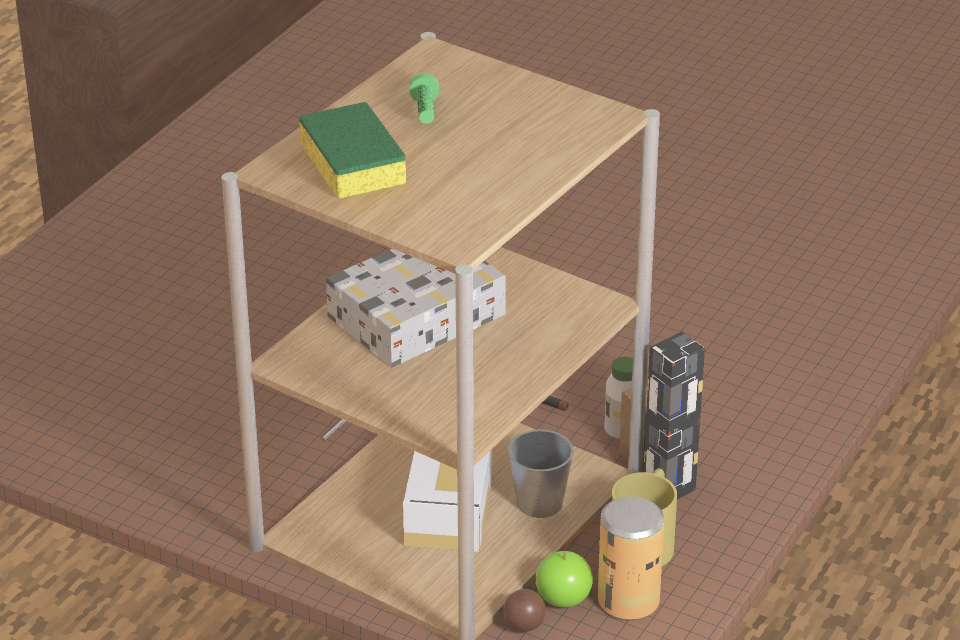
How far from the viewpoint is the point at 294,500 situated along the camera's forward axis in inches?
109.03

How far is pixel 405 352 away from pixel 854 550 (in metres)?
1.487

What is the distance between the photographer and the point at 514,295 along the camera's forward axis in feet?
8.741

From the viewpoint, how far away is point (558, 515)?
273.4 centimetres

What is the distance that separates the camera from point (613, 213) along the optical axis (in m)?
3.233

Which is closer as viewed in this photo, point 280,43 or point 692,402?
point 692,402

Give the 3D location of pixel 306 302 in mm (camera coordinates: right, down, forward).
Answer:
(-216, -22, 3074)

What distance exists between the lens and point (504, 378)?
8.354 ft

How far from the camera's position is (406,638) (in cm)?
259.0

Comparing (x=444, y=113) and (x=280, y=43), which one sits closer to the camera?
(x=444, y=113)

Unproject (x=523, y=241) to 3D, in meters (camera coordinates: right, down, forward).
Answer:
(0.056, -0.101, 3.181)

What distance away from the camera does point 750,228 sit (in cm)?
320.4

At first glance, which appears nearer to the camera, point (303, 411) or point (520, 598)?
point (520, 598)

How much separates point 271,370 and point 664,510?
0.446m

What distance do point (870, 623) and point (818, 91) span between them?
0.823 m

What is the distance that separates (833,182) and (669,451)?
0.713m

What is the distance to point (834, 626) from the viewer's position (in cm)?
371.6
